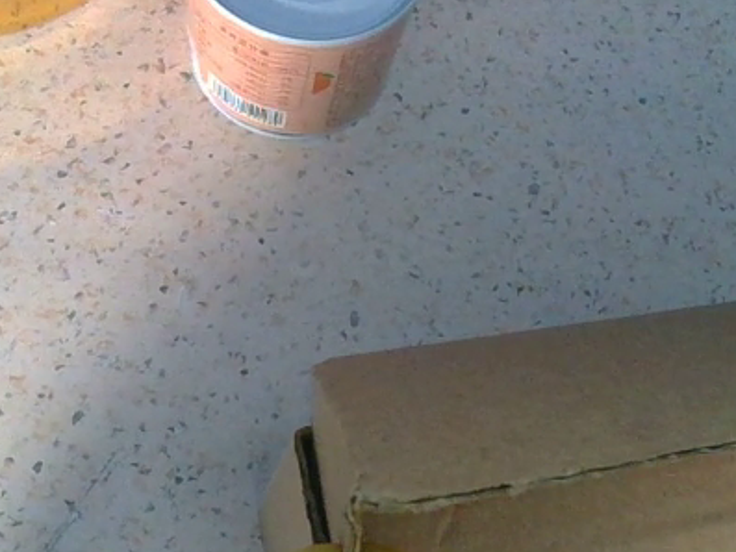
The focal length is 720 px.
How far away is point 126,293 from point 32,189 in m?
0.05

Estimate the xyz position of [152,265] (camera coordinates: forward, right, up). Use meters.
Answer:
(0.238, -0.072, 0.003)

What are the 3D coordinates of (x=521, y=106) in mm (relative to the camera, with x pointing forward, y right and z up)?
(282, 58, 64)

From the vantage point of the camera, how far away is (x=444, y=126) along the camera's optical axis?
273mm

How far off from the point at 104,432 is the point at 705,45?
27.7 cm

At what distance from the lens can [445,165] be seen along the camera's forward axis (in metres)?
0.27

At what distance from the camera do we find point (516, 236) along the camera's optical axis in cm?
26.7

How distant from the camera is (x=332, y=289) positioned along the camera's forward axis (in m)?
0.25

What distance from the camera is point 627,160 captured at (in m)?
0.28

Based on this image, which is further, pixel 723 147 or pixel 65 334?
pixel 723 147

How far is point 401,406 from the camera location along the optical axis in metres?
0.09

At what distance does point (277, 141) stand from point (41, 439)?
0.418 feet

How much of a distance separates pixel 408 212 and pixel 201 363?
0.09m

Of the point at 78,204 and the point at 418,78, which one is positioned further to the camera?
the point at 418,78

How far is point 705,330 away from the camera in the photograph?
0.11m

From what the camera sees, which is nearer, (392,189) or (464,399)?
(464,399)

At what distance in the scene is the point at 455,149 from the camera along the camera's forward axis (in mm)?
272

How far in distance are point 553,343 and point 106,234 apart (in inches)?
6.93

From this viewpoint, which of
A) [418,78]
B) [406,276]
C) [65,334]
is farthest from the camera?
[418,78]

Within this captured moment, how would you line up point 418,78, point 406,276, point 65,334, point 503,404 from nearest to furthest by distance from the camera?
point 503,404
point 65,334
point 406,276
point 418,78

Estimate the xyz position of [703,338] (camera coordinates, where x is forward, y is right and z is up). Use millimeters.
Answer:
(108, 49, -9)

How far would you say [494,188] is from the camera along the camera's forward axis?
271 millimetres
